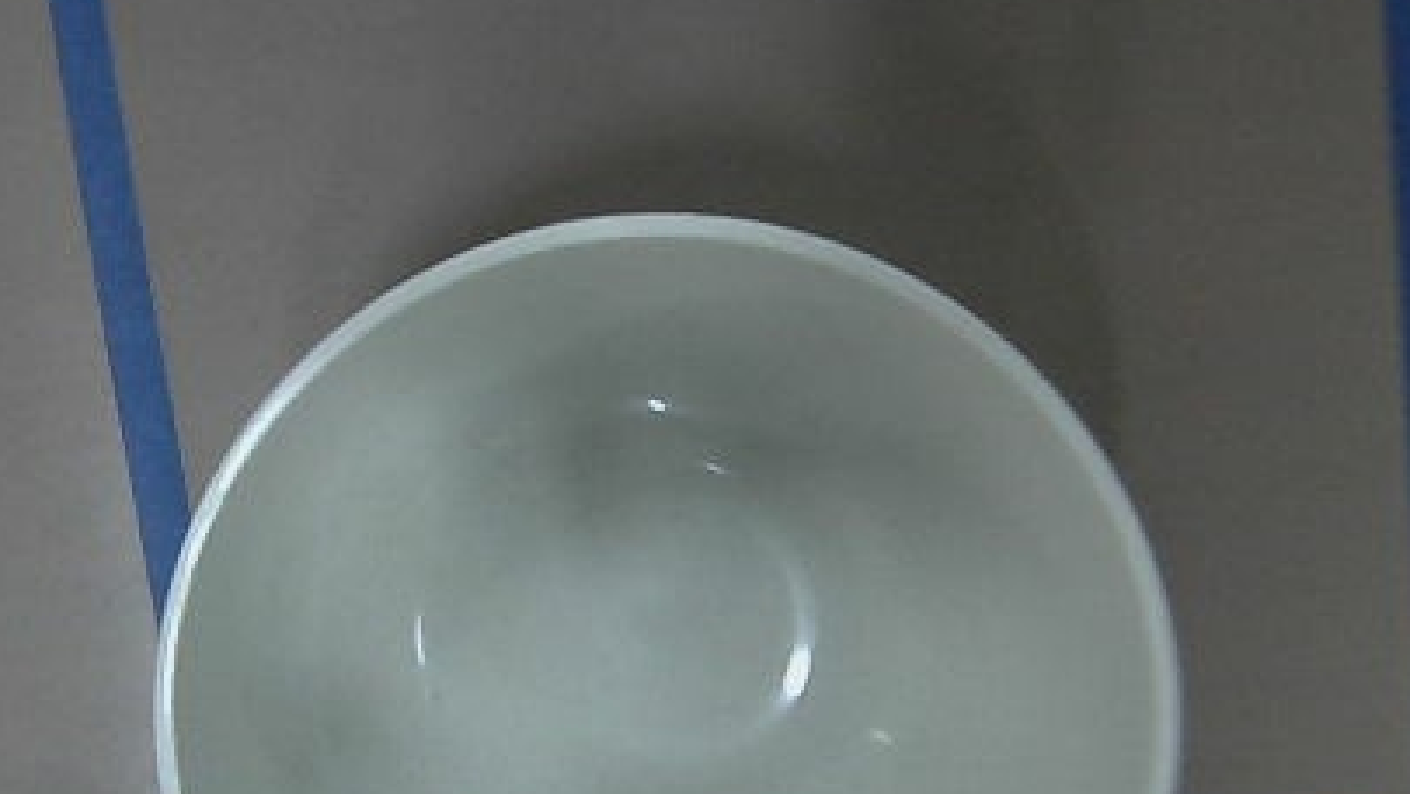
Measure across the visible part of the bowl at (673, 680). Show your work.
Actual span ≈ 15.2 cm
Edge pixels: (158, 713), (1175, 713)
Span in pixels = 1175 - 158 = 1017 px
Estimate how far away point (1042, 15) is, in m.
0.288
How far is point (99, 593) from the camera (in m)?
0.307
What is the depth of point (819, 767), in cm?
31.3
